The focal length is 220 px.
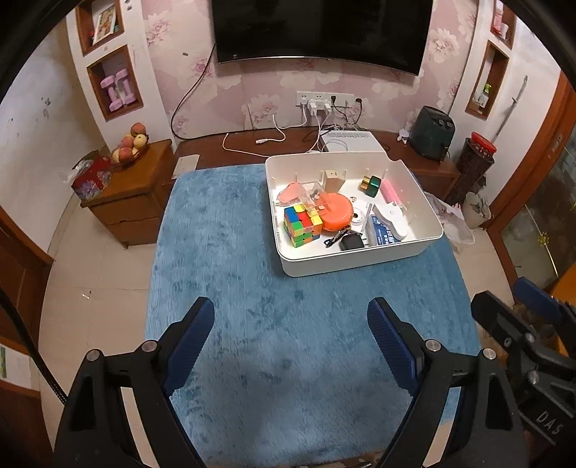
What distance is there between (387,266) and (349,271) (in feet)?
0.260

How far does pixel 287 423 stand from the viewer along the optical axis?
0.253 meters

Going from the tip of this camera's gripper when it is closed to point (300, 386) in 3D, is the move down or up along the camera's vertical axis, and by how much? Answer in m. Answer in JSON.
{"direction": "down", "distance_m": 0.190}

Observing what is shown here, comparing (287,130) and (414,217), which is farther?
(287,130)

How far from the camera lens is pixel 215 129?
3.726 ft

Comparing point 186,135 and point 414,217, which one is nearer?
point 414,217

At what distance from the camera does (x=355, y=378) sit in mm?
292

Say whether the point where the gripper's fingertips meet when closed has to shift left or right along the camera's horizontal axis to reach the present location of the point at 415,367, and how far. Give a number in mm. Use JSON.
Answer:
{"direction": "right", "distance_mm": 47}

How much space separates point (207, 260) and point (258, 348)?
190 mm

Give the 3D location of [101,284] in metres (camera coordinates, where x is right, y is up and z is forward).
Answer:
(-1.195, -0.278, 1.018)

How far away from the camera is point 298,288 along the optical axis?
37.6 cm

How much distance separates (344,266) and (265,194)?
0.240m

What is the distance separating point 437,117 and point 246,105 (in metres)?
1.097

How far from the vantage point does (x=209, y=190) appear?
49.9 centimetres

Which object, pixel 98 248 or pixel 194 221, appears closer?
pixel 194 221

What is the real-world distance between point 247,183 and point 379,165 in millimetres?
322

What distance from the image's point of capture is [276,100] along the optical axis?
103.5 cm

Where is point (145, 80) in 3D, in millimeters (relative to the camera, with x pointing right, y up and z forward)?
(-705, 788, 699)

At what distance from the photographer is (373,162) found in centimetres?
47.7

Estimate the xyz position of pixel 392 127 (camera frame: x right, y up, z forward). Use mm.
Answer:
(688, 752, 1212)

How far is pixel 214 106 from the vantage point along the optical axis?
1.009 meters

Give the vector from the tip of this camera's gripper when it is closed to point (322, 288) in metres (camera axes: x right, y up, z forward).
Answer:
(0.059, -0.048, 0.246)

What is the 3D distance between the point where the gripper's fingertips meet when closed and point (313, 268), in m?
0.228

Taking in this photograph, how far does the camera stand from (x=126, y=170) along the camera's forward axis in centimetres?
85.6

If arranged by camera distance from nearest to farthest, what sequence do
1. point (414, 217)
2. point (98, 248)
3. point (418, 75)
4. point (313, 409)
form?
1. point (313, 409)
2. point (414, 217)
3. point (418, 75)
4. point (98, 248)

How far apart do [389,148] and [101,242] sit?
2.014 meters

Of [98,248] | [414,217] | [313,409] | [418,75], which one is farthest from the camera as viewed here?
[98,248]
